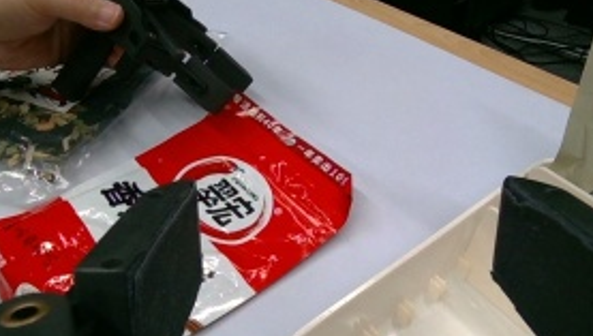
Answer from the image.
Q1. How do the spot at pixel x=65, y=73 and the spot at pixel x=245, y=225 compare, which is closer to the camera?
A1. spot at pixel x=245, y=225

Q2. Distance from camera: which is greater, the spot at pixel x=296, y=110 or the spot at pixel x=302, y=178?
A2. spot at pixel x=296, y=110

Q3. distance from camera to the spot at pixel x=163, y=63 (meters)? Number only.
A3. 0.327

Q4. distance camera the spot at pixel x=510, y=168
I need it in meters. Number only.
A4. 0.350

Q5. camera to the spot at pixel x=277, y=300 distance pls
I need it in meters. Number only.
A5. 0.271

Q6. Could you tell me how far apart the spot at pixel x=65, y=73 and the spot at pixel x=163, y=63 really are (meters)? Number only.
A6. 0.096

